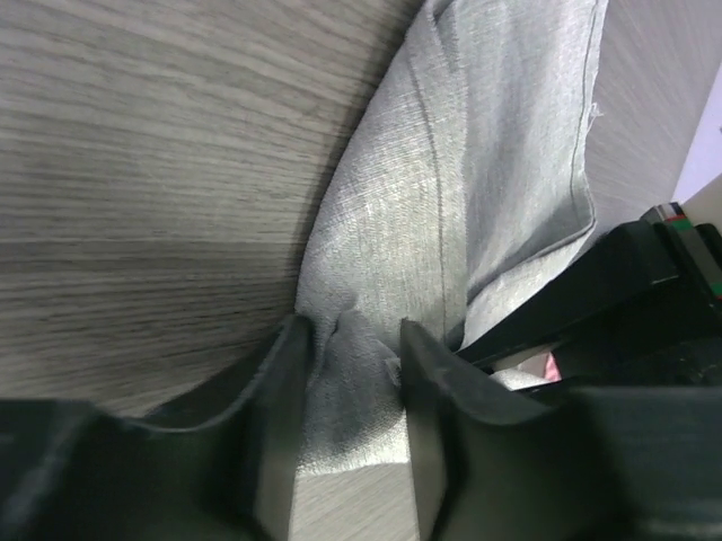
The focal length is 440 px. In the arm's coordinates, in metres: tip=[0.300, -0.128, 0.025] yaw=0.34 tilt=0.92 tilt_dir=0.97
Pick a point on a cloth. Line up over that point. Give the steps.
Cloth: at (457, 209)
Where the gripper would land: (352, 327)
Error right in the image ~ 0.053 m
Error up in the image ~ 0.032 m
Image right, in the arm's axes = (cos(yaw), sin(yaw)) = (cos(0.34), sin(0.34)) = (0.943, 0.333)
Image up, in the arm's axes = (-sin(yaw), cos(yaw)) = (-0.333, 0.943)
Move = error right * image right + error up * image up = 0.053 * (0.943, 0.333) + 0.032 * (-0.333, 0.943) = (0.039, 0.048) m
Goal = tip + move = (0.300, -0.128) + (0.039, 0.048) = (0.339, -0.080) m
Distance to move = sqrt(0.039**2 + 0.048**2) = 0.062 m
Already lined up (within 0.02 m)? 0.062 >= 0.02, so no
